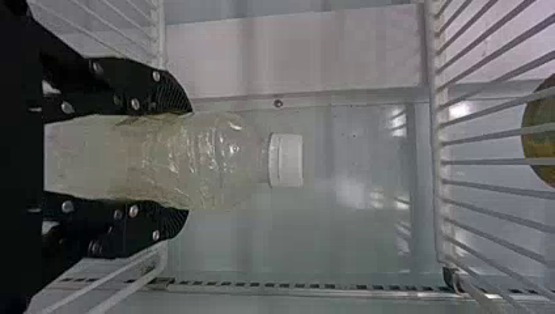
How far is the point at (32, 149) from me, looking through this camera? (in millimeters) 84 millimeters
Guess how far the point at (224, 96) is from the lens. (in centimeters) 29.9 centimeters
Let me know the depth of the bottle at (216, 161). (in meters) 0.144 meters
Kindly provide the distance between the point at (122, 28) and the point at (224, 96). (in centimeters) 14.2 centimeters
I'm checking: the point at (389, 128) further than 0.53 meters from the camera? nope
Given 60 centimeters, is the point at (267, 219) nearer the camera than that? yep
